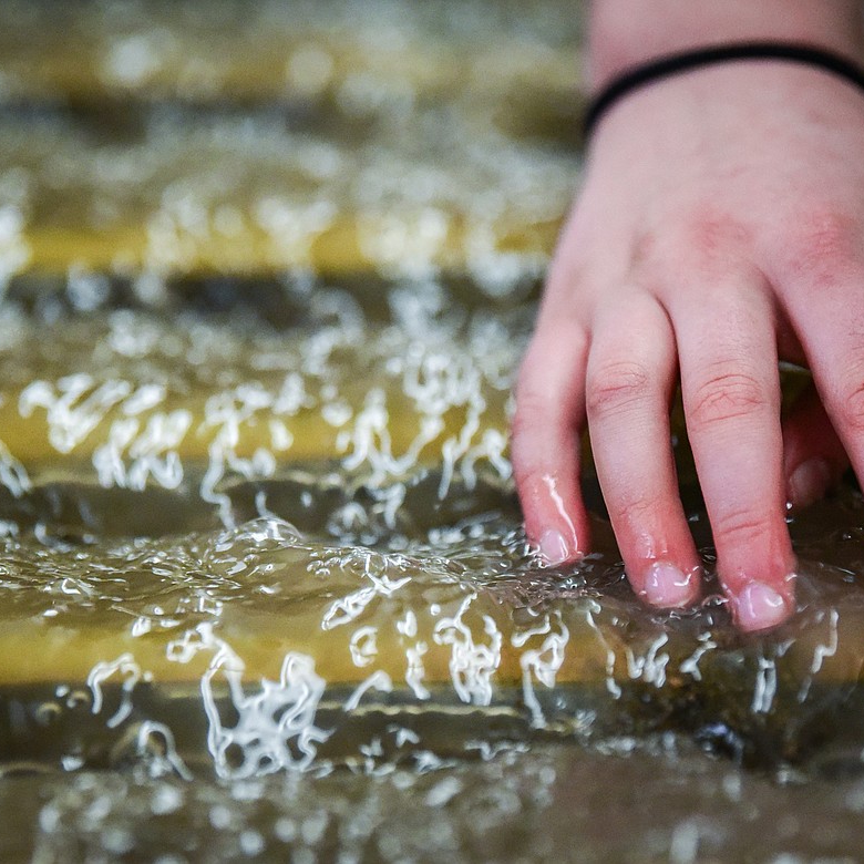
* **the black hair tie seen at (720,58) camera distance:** 25.8 cm
